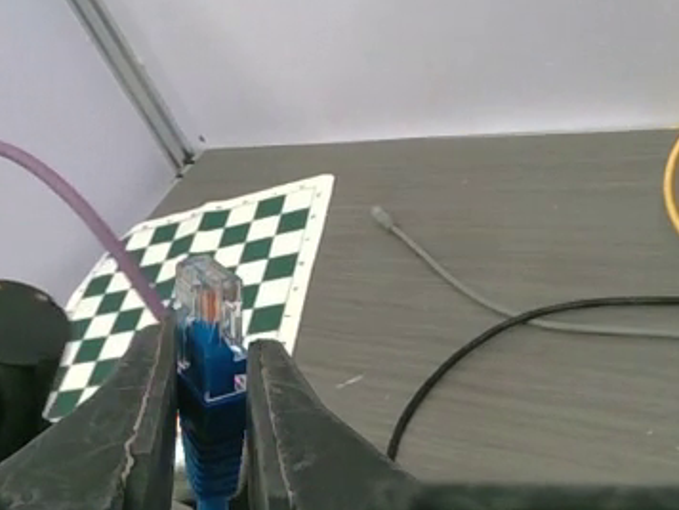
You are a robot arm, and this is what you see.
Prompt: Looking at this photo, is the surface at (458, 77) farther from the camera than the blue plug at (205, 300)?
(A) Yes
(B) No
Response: A

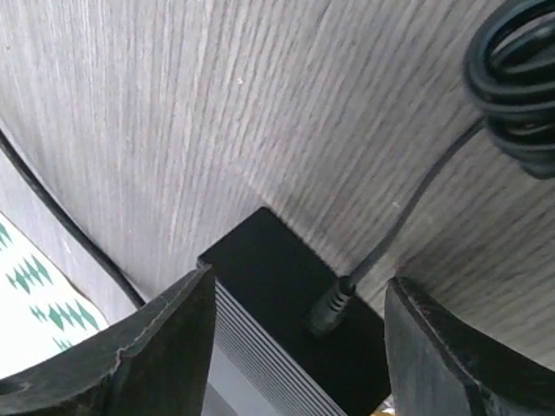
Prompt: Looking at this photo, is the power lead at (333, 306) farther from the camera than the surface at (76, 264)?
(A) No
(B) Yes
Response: A

